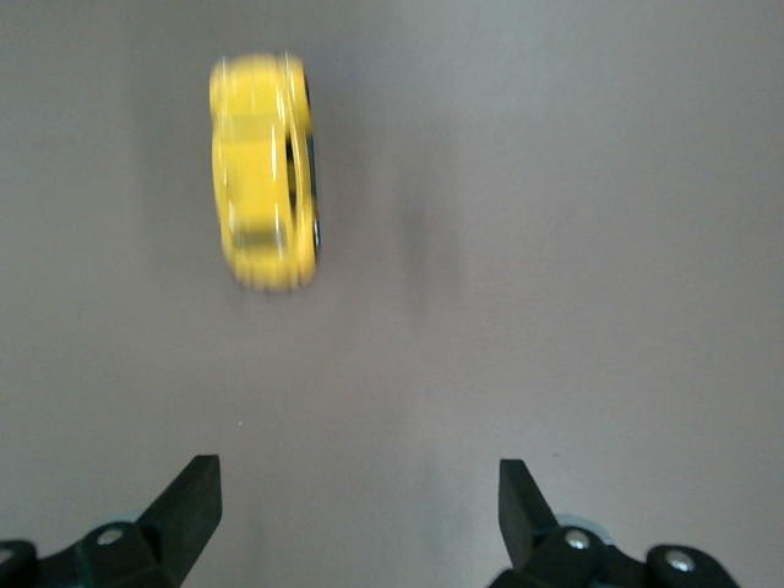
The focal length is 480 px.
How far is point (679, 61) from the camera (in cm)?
23.2
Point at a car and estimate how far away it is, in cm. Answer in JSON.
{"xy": [263, 172], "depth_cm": 19.2}
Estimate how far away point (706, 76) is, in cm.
23.2
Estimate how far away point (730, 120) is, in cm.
23.3
